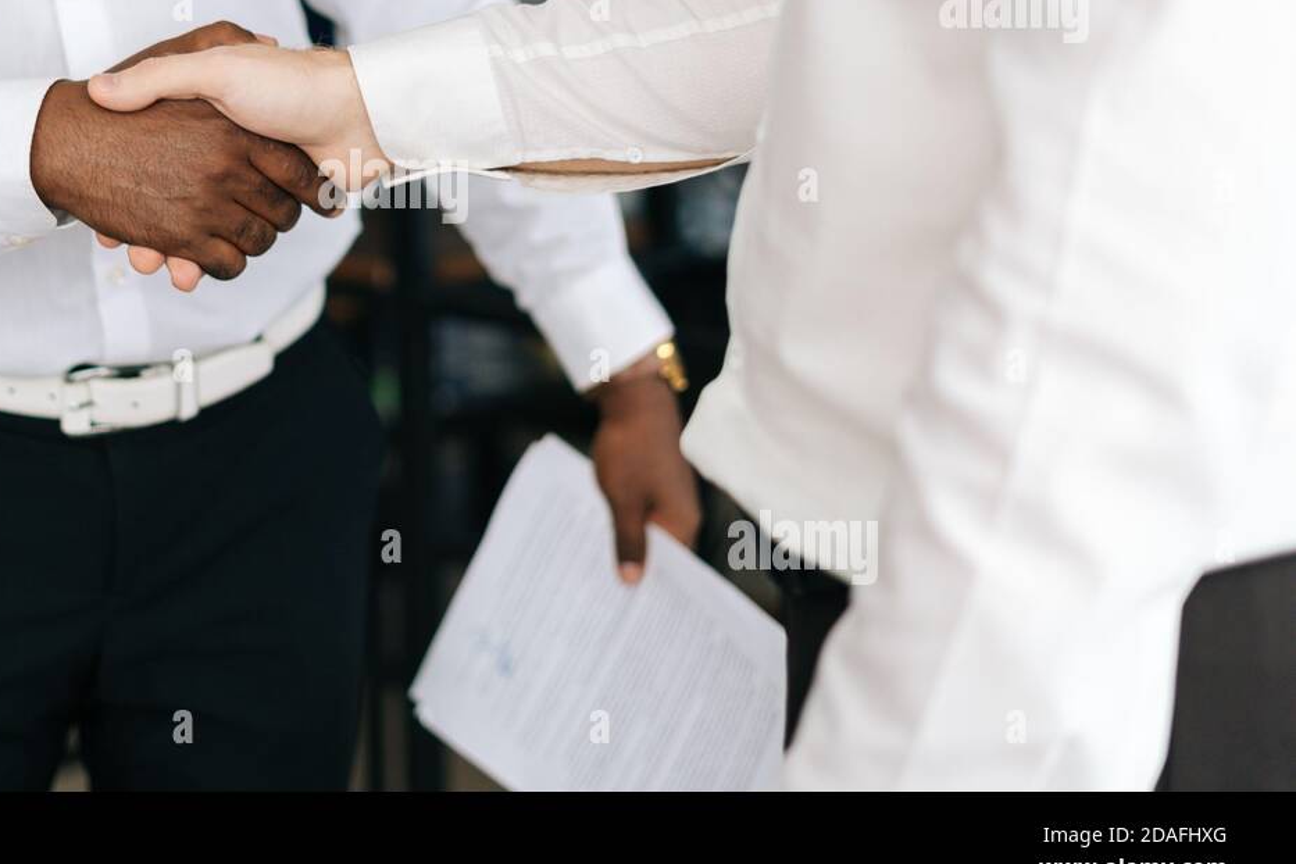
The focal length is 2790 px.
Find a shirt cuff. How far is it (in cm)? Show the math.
Pixel: (435, 97)
Edge pixels: (377, 39), (503, 165)
Size in pixels = sqrt((503 - 377)^2 + (165 - 39)^2) = 178 px
Physical size: about 8.9 cm
Depth = focal length * physical size / size in pixels = 2790 * 8.9 / 178 = 139.5 cm
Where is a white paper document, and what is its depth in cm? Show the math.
Pixel: (599, 654)
Edge pixels: (463, 578), (779, 754)
Size in pixels = sqrt((779 - 463)^2 + (754 - 578)^2) = 362 px
Physical size: about 23.1 cm
Depth = focal length * physical size / size in pixels = 2790 * 23.1 / 362 = 178.0 cm
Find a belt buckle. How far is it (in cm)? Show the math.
Pixel: (86, 379)
Edge pixels: (61, 422), (170, 363)
Size in pixels = sqrt((170 - 61)^2 + (422 - 363)^2) = 124 px
Physical size: about 7.1 cm
Depth = focal length * physical size / size in pixels = 2790 * 7.1 / 124 = 159.8 cm
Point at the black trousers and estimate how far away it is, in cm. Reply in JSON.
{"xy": [78, 591], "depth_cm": 160.2}
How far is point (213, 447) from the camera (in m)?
1.63
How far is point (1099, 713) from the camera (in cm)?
104.2
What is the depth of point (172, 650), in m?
1.63
